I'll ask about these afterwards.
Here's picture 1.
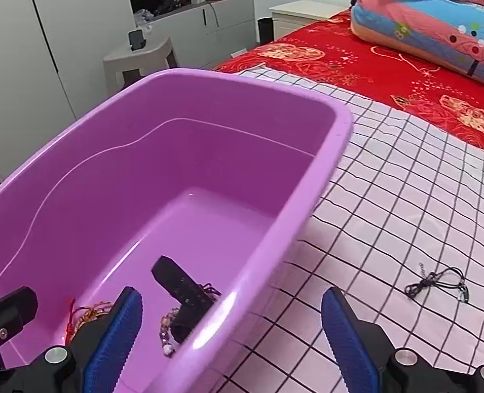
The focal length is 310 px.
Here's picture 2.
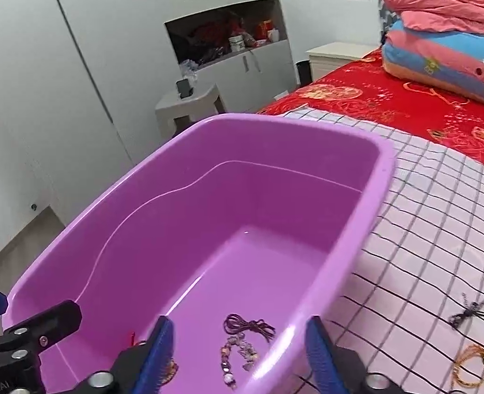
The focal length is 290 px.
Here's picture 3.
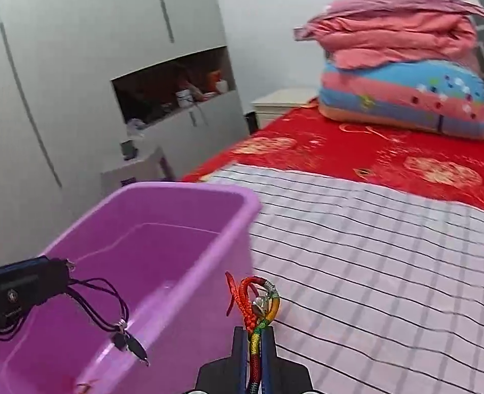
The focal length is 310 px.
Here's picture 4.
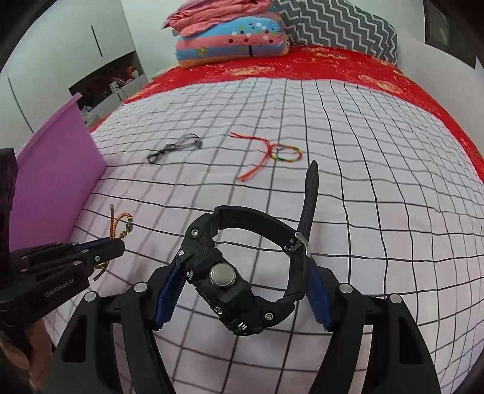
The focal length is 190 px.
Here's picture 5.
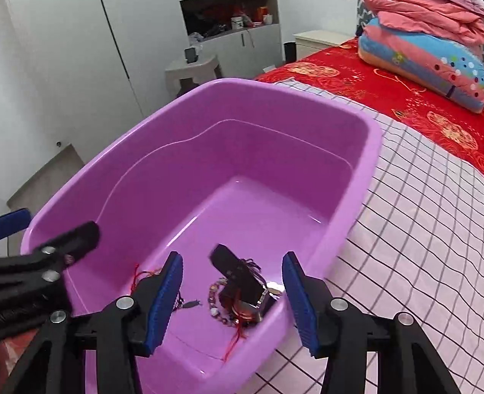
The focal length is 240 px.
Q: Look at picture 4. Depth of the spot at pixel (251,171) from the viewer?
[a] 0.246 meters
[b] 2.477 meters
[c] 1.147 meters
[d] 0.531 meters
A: a
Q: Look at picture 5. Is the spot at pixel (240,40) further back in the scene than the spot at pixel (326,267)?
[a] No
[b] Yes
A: b
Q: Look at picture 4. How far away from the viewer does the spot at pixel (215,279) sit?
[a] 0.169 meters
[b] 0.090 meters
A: b
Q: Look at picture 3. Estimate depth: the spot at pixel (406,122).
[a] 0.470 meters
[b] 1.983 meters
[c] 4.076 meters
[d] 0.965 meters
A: d
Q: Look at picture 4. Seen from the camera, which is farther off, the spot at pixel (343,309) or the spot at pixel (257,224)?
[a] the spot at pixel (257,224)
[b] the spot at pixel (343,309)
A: a
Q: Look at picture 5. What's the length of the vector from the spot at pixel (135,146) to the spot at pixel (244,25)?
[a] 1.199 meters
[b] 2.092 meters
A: b
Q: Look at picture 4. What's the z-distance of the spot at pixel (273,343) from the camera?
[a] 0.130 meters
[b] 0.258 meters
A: a
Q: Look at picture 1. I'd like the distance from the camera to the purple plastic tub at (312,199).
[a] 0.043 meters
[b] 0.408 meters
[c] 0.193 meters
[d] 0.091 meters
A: c
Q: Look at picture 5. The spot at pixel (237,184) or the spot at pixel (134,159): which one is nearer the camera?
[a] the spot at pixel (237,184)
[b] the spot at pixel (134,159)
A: b
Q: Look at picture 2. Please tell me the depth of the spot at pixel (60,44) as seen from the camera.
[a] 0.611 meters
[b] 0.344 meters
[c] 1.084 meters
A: c
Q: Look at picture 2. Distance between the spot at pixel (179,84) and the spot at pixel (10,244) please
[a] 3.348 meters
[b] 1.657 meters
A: b
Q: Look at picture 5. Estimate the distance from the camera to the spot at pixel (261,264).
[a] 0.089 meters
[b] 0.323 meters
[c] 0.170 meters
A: b
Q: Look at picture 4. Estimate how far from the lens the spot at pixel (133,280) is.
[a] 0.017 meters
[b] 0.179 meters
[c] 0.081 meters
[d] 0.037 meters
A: b
